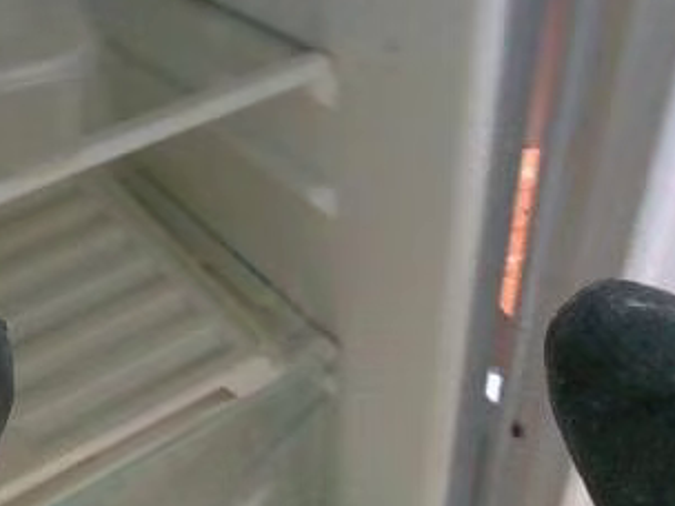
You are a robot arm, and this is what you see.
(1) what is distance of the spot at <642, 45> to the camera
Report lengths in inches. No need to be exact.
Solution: 13 inches, roughly.
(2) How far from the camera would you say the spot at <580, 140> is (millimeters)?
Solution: 378 millimeters from the camera.
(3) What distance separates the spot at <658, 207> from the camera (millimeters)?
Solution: Maybe 367 millimeters.
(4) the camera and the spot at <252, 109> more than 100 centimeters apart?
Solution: no
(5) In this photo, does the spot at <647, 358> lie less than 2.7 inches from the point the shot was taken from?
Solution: no
